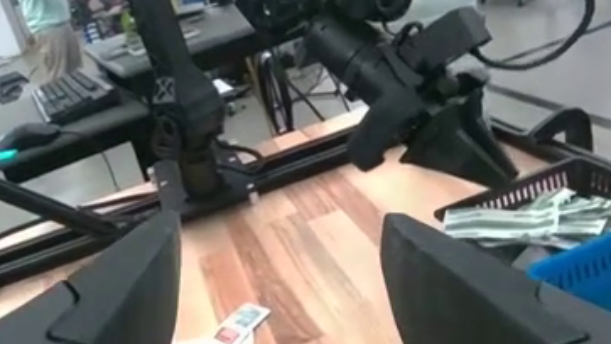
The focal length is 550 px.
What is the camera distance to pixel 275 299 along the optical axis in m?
0.532

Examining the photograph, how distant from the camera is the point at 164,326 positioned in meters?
0.091

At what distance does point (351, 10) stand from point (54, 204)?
436 mm

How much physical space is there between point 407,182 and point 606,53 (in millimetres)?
3171

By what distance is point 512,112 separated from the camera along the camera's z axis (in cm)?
293.2

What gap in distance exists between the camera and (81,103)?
3.434 ft

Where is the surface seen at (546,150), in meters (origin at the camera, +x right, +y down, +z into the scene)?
(0.263, -0.025, 0.646)

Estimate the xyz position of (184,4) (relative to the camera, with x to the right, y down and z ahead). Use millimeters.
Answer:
(-285, -397, 1252)

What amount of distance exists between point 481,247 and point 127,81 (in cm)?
78.0

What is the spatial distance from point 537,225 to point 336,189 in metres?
0.287

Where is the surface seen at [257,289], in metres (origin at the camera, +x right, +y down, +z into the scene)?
(-0.049, 0.116, 0.552)

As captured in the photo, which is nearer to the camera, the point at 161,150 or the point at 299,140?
the point at 161,150

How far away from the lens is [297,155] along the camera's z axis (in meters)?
0.787

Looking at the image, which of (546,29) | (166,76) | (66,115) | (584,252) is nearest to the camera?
(584,252)

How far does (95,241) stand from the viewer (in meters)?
0.684

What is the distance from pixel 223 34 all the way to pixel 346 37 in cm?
64.9

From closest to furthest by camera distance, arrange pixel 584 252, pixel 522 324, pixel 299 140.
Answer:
1. pixel 522 324
2. pixel 584 252
3. pixel 299 140

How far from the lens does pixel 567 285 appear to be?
42.3 cm

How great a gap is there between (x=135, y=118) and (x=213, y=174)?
1.250ft

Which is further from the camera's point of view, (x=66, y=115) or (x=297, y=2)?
(x=66, y=115)

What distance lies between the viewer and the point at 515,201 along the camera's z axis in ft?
1.717

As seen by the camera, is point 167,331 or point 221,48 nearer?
point 167,331

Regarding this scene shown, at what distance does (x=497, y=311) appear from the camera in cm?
7.3
